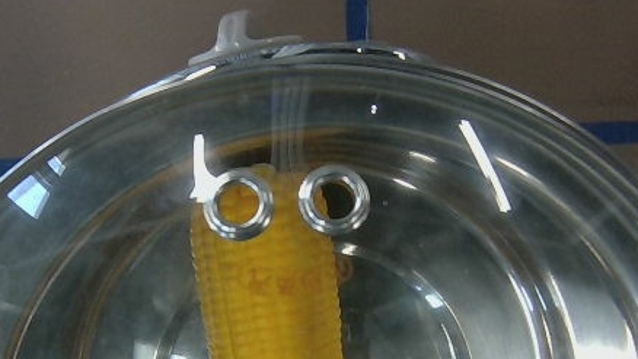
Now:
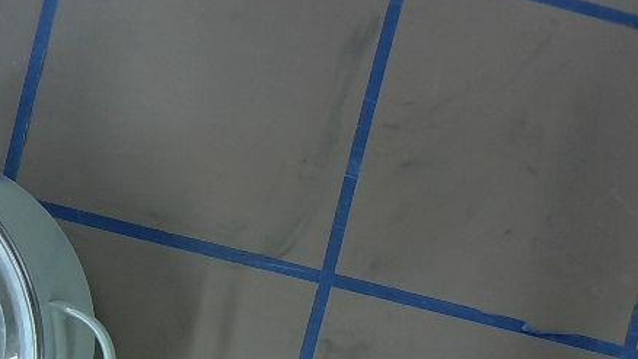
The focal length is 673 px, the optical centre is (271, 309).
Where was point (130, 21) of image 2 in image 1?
out of view
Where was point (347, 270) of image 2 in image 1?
out of view
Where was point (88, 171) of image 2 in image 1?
[481, 60]
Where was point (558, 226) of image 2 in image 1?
out of view
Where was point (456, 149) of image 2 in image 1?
out of view
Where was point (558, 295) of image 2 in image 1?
out of view
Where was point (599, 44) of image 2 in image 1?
out of view
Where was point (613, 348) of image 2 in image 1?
out of view
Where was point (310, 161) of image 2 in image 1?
out of view
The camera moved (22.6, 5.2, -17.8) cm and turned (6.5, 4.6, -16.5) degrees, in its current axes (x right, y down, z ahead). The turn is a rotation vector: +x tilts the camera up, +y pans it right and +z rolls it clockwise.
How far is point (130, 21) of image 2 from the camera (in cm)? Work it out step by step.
In image 1: out of view, so can't triangulate
Depth by eye ≈ 48.8 cm
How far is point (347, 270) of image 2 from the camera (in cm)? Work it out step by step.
In image 1: out of view, so can't triangulate
Depth by eye ≈ 50.3 cm
